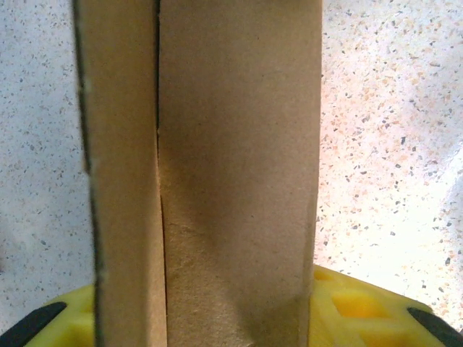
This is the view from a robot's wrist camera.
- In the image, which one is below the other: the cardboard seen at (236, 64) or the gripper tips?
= the gripper tips
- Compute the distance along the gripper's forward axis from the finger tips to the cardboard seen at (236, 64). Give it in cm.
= 0.6
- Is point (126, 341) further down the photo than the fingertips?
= yes
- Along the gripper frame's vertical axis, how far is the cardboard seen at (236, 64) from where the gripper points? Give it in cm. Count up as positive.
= 6.5
